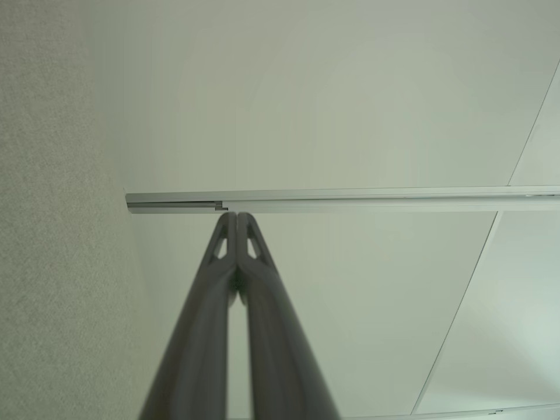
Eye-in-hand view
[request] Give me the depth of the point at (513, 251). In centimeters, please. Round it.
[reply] 84
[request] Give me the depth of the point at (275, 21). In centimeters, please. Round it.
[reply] 53
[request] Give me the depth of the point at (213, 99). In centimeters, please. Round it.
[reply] 58
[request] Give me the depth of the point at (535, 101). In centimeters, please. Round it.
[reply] 65
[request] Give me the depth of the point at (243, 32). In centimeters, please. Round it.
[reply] 53
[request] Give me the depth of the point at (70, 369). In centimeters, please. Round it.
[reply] 23
